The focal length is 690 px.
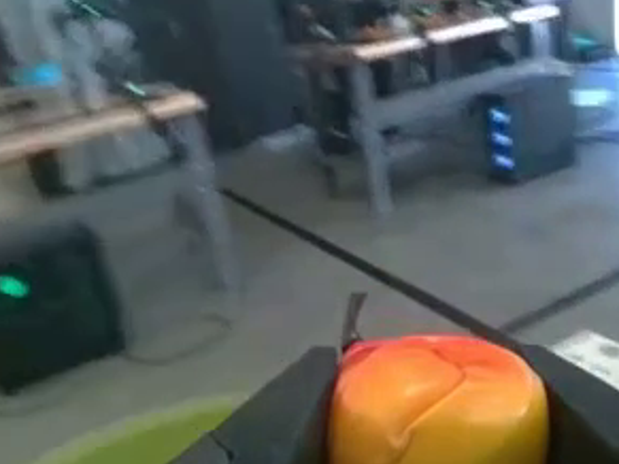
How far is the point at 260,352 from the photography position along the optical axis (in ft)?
8.604

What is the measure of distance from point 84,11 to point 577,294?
2660 millimetres

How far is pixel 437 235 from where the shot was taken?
10.739 ft

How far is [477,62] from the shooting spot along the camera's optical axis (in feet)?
12.562

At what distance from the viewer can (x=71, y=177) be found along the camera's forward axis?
11.019ft

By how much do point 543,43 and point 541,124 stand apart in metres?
0.578

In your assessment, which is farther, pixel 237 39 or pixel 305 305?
pixel 237 39

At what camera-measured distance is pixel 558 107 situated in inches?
146.10

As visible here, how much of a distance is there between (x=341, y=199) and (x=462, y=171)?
76.2 centimetres

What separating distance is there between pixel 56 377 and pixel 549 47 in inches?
124.14

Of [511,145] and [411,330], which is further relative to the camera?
[511,145]

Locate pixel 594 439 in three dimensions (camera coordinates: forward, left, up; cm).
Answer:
(7.2, -3.1, -2.3)

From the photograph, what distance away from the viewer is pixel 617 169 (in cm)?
361.6

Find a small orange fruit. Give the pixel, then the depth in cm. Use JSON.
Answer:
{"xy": [437, 443], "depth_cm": 7.8}

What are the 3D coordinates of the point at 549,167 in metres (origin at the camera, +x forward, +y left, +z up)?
(3.758, -1.347, 0.362)

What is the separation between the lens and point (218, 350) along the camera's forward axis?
2.697 meters

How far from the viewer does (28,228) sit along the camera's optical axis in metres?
2.811

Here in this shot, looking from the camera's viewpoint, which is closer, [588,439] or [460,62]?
[588,439]
